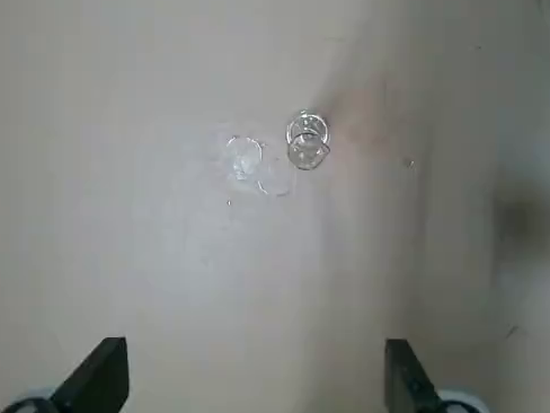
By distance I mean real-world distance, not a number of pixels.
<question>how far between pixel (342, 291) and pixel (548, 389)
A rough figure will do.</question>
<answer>35 cm</answer>
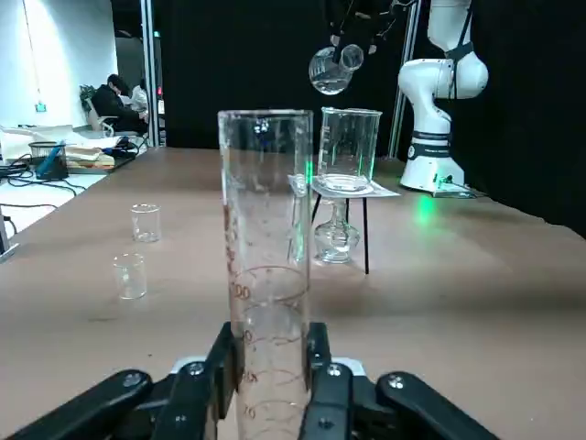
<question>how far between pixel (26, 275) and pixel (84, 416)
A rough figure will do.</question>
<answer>52 cm</answer>
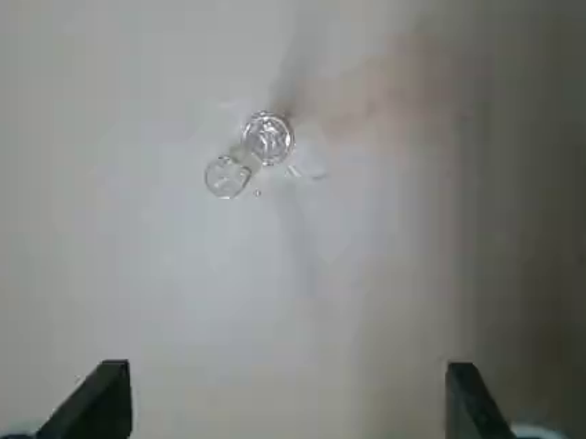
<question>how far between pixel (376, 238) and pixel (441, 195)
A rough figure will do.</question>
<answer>9 cm</answer>
